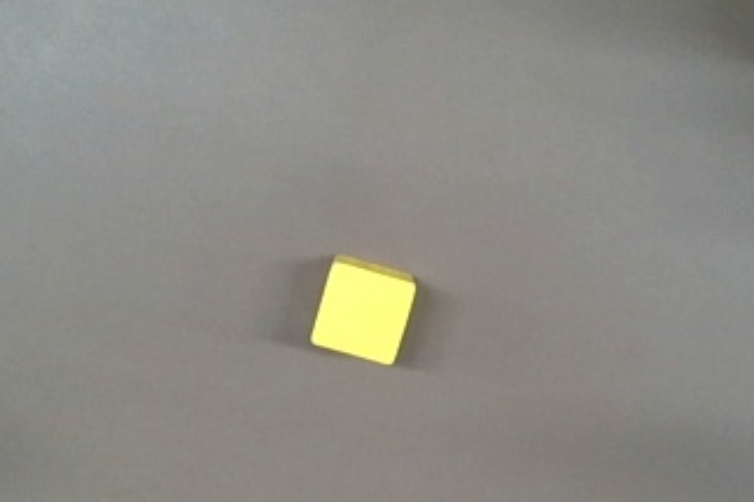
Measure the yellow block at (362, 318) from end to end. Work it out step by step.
Real size ≈ 5.2 cm
Edge pixels: (352, 353), (377, 266)
Size in the image = √((377 − 352)² + (353 − 266)²) = 91 px
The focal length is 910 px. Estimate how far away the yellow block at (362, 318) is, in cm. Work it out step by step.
Depth = focal length × real size / size in the image = 910 × 5.2 / 91 = 52.0 cm
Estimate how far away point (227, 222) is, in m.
0.554
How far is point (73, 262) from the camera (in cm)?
56.3
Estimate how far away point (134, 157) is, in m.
0.548
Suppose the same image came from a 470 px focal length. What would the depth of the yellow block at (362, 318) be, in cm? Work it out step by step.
Depth = focal length × real size / size in the image = 470 × 5.2 / 91 = 26.9 cm
